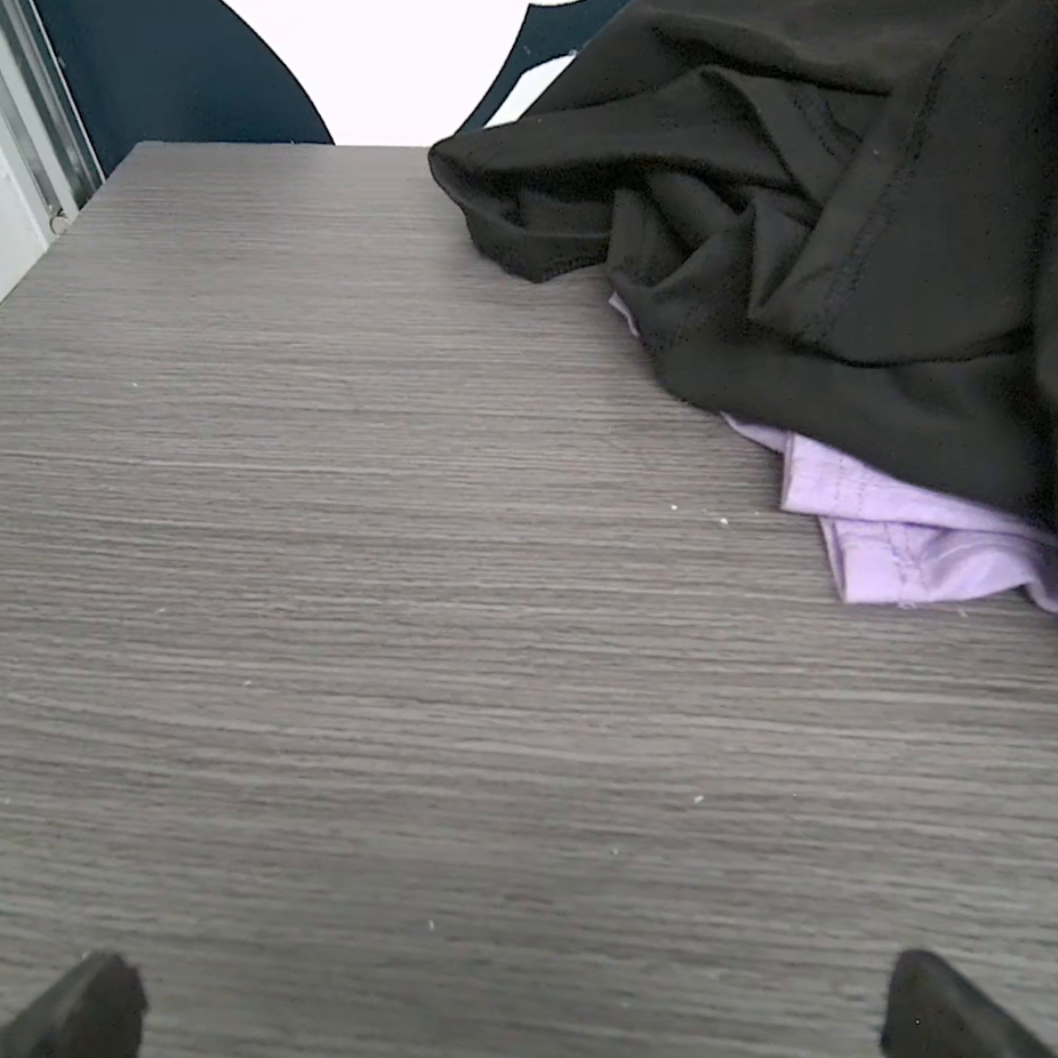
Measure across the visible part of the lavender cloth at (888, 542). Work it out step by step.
True span ≈ 3.3 cm
Opposite edges: (866, 602), (910, 484)
Apparent span = √((910 - 866)² + (602 - 484)²) = 126 px
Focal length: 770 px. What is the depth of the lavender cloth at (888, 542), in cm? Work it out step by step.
Depth = focal length × true span / apparent span = 770 × 3.3 / 126 = 20.2 cm
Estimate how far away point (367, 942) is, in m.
0.160
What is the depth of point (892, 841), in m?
0.168
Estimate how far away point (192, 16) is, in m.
0.397
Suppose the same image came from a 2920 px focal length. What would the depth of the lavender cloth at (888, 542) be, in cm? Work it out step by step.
Depth = focal length × true span / apparent span = 2920 × 3.3 / 126 = 76.5 cm
